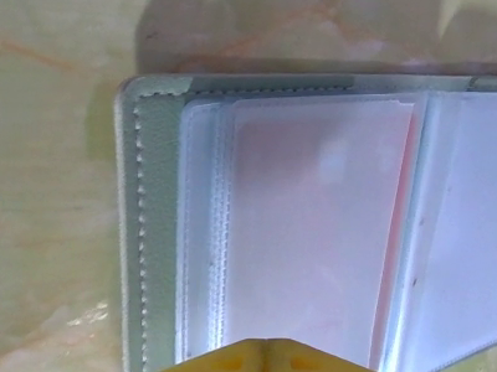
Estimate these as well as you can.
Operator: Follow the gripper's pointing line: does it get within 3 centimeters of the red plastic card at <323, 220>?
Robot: Yes
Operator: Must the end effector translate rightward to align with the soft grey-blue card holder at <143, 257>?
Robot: No
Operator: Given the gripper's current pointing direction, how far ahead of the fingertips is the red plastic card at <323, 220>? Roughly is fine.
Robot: Around 0.03 meters
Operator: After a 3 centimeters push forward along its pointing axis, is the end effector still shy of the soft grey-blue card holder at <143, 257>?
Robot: No
